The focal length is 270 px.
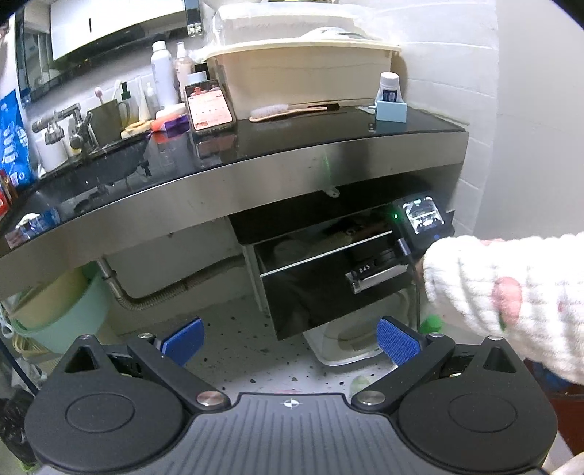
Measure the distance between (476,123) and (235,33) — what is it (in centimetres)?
51.4

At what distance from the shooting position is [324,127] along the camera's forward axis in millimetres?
396

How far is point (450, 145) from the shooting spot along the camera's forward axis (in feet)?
1.396

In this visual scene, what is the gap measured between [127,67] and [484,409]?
878mm

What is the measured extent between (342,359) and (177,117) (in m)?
0.789

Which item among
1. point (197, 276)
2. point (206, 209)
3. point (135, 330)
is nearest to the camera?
point (206, 209)

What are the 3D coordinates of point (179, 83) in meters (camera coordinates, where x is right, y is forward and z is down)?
(-0.302, 0.572, -0.450)

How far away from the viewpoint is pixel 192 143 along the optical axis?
15.51 inches

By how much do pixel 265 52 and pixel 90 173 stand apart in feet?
1.341

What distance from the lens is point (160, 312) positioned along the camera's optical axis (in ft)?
3.445

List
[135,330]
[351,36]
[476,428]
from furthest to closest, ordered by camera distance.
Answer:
[135,330]
[351,36]
[476,428]

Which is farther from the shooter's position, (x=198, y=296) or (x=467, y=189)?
(x=198, y=296)

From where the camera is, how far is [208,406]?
0.186ft

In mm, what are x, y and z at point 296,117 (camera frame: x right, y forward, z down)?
(7, 461, -251)

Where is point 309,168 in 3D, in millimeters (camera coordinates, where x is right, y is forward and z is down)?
(22, 355, -114)

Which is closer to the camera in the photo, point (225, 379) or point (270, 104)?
point (270, 104)

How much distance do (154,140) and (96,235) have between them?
28.4 cm

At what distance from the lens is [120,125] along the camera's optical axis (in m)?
0.564

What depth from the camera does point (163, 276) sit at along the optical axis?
860 millimetres

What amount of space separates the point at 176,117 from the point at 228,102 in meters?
0.158

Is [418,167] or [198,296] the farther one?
[198,296]

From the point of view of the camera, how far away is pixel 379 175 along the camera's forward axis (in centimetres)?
40.6

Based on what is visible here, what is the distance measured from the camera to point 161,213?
0.309 m
